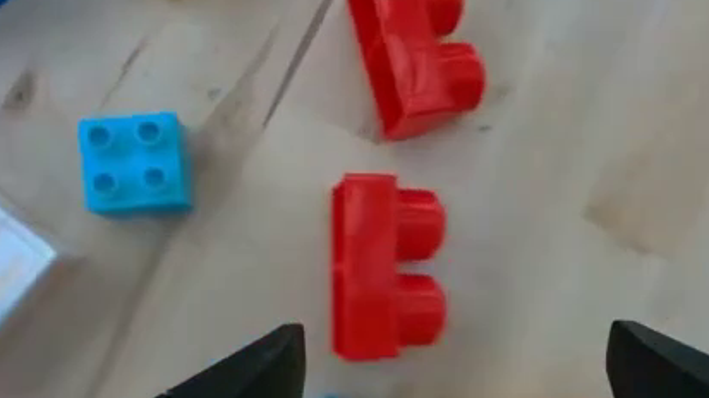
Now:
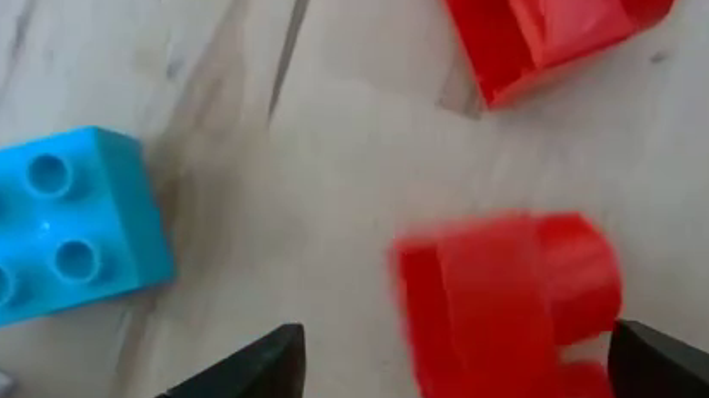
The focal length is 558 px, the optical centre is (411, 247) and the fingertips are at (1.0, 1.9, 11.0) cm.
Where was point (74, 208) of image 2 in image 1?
[157, 152]
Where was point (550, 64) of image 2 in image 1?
[410, 115]
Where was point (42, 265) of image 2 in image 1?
[135, 177]
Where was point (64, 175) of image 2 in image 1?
[157, 133]
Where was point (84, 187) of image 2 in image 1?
[165, 142]
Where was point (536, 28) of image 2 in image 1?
[405, 97]
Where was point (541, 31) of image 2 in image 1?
[407, 99]
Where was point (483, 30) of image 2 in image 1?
[385, 96]
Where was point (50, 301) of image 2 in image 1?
[134, 199]
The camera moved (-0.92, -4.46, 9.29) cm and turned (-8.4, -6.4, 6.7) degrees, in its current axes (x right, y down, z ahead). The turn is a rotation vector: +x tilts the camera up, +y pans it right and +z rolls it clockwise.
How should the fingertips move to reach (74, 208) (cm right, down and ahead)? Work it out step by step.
Same point in image 1: (157, 152)
Lens distortion: small
Corrected for the turn = (157, 152) rotated by (8.4, 6.4, -6.7) degrees = (208, 98)
Disparity in x = 208 − 74 = 134 px
Pixels from centre = 208 − 411 = -203 px
Depth = (focal length × move right − pixels from centre × move ahead) / disparity = (558 × (-0.92) − (-203) × 9.29) / 134 = (-513.36 − (-1885.87)) / 134 = 1372.51 / 134 = 10.2 cm
Right of the camera = (x − centre x) × depth / focal length = (74 − 411) × 10.2 / 558 = -6.2 cm
Down from the camera = (y − centre y) × depth / focal length = (208 − 247) × 10.2 / 558 = -0.7 cm
From the fingertips = (right, down, depth) − fingertips = (-6.2, -0.7, 10.2) − (1.0, 1.9, 11.0) = (-7.2, -2.6, -0.8) cm
Between the fingers? no
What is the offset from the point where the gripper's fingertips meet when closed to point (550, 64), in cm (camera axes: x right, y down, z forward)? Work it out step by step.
Same point in image 1: (410, 115)
Lens distortion: small
Corrected for the turn = (410, 115) rotated by (8.4, 6.4, -6.7) degrees = (453, 21)
Disparity in x = 453 − 550 = -97 px
Pixels from centre = 453 − 411 = 42 px
Depth = (focal length × move right − pixels from centre × move ahead) / disparity = (558 × (-0.92) − 42 × 9.29) / (-97) = (-513.36 − 390.18) / (-97) = -903.54 / (-97) = 9.3 cm
Right of the camera = (x − centre x) × depth / focal length = (550 − 411) × 9.3 / 558 = 2.3 cm
Down from the camera = (y − centre y) × depth / focal length = (64 − 247) × 9.3 / 558 = -3.1 cm
From the fingertips = (right, down, depth) − fingertips = (2.3, -3.1, 9.3) − (1.0, 1.9, 11.0) = (1.3, -5.0, -1.7) cm
Between the fingers? no
